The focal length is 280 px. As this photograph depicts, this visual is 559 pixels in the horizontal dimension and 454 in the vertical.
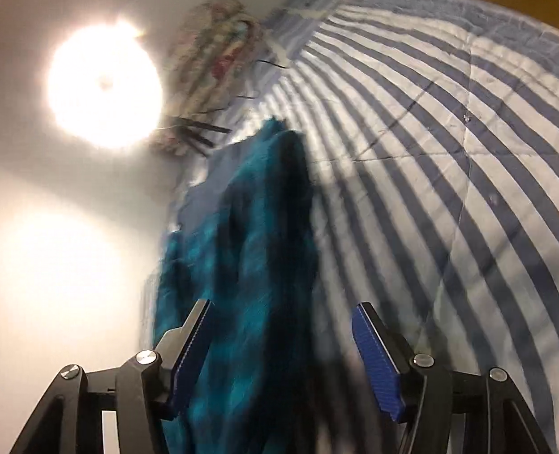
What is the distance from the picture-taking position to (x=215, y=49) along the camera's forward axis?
0.881m

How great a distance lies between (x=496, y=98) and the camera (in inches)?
4.69

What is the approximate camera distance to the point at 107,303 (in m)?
0.693

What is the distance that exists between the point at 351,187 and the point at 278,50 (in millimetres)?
619

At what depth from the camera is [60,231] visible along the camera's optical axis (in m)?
0.690

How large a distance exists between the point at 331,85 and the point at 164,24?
141.8 cm

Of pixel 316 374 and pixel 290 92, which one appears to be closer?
pixel 316 374

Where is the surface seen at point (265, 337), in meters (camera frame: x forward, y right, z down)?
(0.171, -0.009, 0.072)

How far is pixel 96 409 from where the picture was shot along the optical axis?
57mm

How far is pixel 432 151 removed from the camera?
0.155m

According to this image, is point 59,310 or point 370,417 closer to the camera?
point 370,417

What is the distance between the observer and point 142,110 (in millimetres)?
586

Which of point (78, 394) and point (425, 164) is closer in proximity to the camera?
point (78, 394)

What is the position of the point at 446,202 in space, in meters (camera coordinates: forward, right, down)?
(0.137, 0.095, -0.014)

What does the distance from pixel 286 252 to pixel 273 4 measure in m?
1.498

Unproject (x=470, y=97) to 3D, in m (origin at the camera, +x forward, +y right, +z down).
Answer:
(0.137, 0.126, -0.086)

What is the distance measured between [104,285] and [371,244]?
824 mm

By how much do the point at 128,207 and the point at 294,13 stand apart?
923 mm

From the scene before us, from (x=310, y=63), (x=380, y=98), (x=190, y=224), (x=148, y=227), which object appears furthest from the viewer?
(x=148, y=227)

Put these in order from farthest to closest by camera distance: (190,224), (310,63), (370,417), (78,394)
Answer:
1. (190,224)
2. (310,63)
3. (370,417)
4. (78,394)

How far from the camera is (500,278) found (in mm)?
98

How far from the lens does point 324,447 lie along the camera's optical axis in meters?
0.132

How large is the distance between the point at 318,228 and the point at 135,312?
75.0cm
